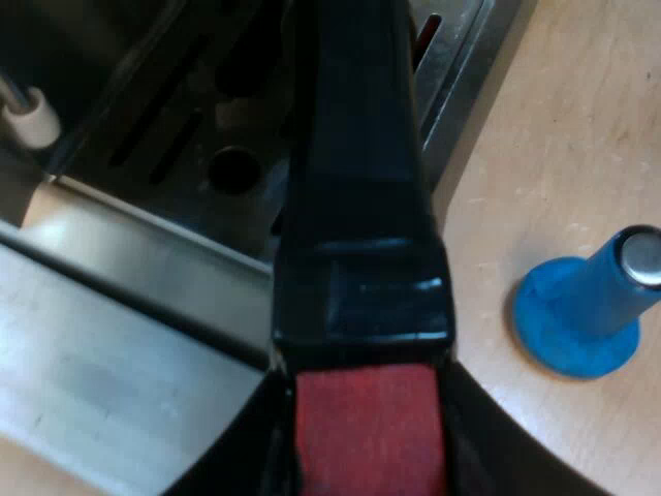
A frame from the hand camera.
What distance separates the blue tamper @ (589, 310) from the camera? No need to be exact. Approximately 23 cm
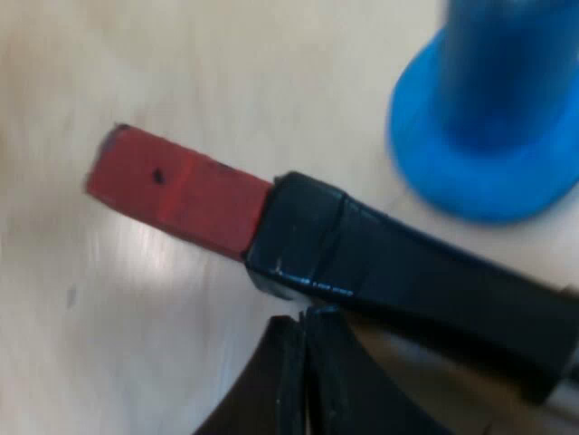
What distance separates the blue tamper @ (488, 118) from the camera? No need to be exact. Approximately 11 cm
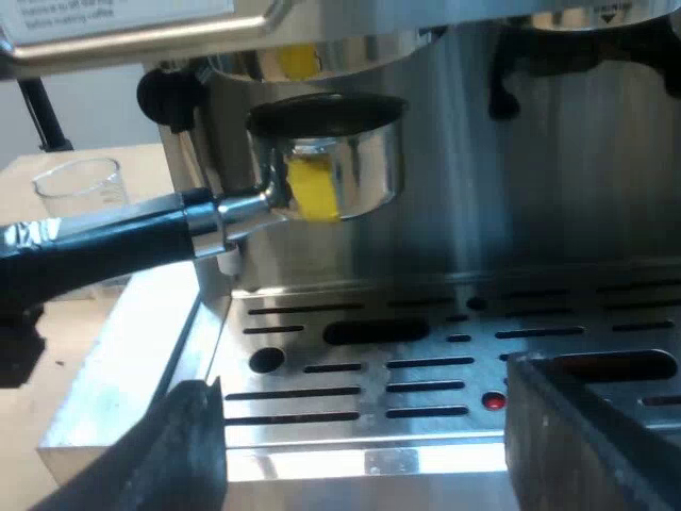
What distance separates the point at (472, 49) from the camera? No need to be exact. Approximately 30 cm
